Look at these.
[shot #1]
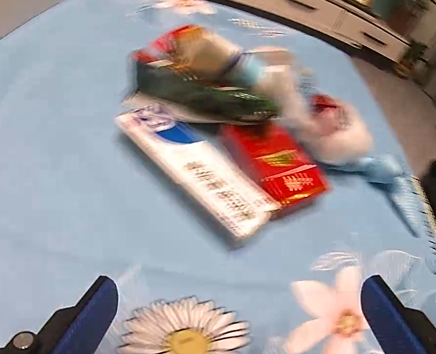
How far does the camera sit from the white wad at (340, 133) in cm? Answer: 25.2
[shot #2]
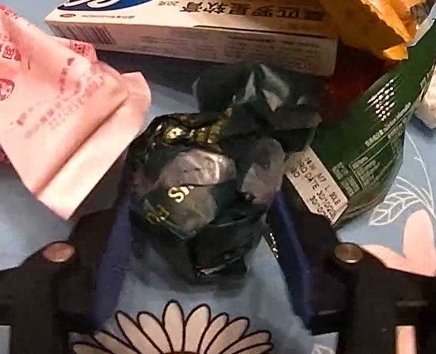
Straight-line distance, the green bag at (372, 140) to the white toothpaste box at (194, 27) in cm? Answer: 8.6
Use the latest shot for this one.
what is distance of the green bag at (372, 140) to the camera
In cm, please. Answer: 14.1
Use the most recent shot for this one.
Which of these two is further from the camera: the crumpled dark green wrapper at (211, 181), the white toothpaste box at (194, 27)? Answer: white toothpaste box
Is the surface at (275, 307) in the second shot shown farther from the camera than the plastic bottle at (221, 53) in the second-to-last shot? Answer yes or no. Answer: no
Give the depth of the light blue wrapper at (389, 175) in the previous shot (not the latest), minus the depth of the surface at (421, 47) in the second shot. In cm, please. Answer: 13.4
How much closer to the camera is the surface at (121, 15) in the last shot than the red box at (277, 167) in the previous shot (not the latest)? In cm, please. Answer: 9.4
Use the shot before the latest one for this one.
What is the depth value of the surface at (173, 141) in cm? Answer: 22.2
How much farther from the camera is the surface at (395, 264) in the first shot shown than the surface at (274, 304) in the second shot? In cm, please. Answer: 9.5
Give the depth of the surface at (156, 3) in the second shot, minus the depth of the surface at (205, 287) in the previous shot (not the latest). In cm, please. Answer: -3.1
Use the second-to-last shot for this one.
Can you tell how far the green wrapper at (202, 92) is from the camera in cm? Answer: 24.2
